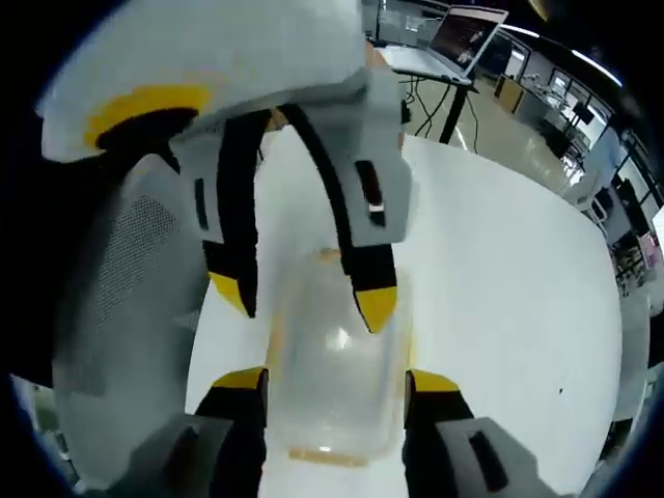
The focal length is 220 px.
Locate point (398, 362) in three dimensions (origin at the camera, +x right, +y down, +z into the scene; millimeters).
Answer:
(73, 109, 218)

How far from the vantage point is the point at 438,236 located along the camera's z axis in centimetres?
28.4

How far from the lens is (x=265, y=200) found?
1.020ft

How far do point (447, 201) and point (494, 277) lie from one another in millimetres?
143

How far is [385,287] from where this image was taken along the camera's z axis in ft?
0.320

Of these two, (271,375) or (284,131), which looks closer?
(271,375)

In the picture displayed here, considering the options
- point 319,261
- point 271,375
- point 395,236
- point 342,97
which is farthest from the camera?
point 319,261

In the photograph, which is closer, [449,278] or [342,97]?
[342,97]

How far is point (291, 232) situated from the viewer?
28.6cm

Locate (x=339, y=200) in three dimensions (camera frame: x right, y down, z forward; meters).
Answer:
(0.002, -0.023, 0.075)

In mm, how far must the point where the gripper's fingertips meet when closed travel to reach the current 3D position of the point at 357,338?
107

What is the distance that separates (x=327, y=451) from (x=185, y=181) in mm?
270

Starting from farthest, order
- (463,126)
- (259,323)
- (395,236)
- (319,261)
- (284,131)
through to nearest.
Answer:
(463,126) > (284,131) > (319,261) > (259,323) > (395,236)

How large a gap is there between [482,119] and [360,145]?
10.578 feet

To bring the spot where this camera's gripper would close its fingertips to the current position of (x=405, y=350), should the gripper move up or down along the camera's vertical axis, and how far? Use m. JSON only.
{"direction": "down", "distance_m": 0.041}

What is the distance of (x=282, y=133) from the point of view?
0.393 metres

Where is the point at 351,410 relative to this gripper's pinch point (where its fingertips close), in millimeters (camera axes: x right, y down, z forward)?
(8, 101, 69)

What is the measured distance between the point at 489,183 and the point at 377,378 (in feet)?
1.374

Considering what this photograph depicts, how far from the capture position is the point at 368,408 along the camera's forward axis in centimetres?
19.7

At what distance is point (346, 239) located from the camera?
0.085m

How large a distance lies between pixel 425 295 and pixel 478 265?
105 mm

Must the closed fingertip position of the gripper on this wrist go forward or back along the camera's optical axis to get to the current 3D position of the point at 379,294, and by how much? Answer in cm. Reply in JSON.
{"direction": "back", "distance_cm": 2.9}

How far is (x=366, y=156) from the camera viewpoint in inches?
2.45

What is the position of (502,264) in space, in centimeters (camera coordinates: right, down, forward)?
(26.5, -0.2, 26.6)

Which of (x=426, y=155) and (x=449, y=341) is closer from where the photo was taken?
(x=449, y=341)

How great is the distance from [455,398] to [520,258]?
0.348 metres

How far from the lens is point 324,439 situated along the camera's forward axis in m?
0.182
